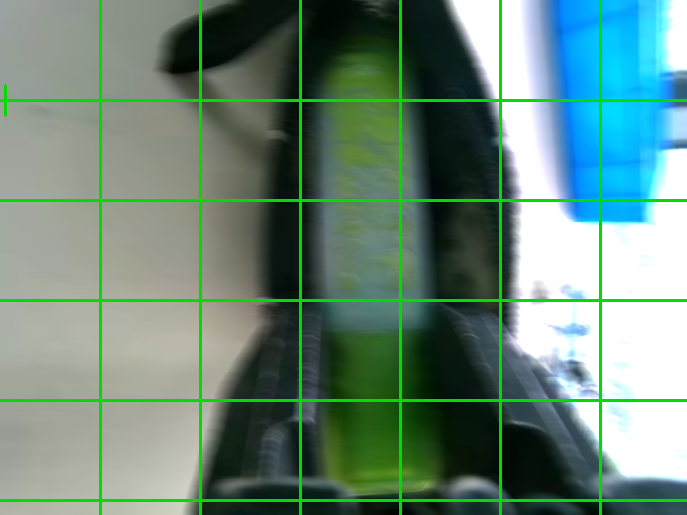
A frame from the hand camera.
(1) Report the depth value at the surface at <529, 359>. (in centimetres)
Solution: 7
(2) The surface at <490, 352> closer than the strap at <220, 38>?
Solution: Yes
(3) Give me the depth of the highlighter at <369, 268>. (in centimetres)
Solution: 9
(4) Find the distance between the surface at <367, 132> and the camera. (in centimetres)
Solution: 9
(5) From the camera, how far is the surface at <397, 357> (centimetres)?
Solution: 8
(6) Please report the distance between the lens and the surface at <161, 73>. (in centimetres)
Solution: 11
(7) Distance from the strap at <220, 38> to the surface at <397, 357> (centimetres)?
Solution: 9
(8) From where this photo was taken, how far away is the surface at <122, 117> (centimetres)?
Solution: 10
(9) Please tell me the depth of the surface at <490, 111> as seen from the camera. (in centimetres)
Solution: 9
